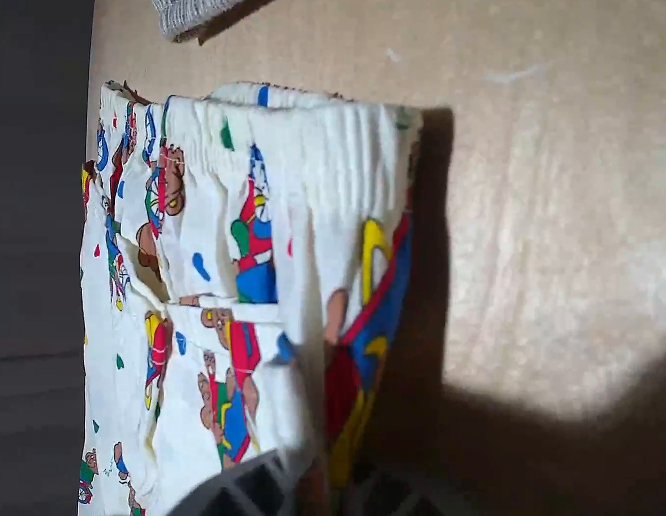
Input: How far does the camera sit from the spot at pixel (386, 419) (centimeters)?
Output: I'd estimate 10.4cm.
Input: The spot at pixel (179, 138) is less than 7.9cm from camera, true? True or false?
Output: false
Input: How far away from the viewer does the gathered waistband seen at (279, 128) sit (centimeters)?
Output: About 10.1cm from the camera.
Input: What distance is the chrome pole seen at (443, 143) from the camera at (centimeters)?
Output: I'd need a view that shows the chrome pole, and this one doesn't.
